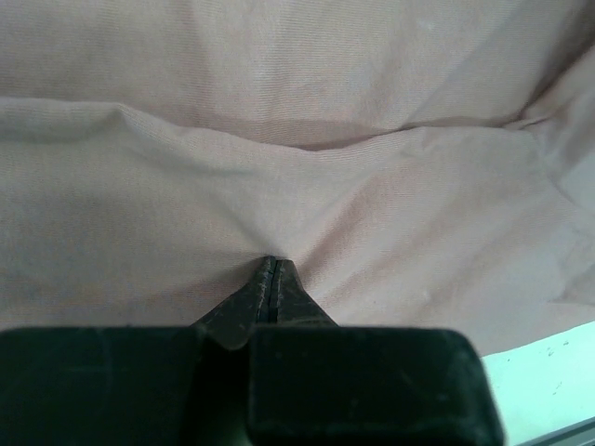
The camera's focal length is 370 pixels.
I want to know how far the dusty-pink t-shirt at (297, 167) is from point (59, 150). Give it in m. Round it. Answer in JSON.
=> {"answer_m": 0.08}
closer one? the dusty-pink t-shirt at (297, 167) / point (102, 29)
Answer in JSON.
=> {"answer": "point (102, 29)"}
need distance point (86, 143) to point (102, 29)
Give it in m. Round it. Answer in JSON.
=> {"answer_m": 0.03}
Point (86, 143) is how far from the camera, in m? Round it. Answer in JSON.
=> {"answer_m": 0.11}
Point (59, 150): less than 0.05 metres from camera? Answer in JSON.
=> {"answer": false}
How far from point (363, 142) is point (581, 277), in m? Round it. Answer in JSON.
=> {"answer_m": 0.19}
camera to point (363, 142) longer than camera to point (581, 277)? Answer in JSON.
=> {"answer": false}
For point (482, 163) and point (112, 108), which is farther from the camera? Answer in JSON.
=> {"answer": "point (482, 163)"}
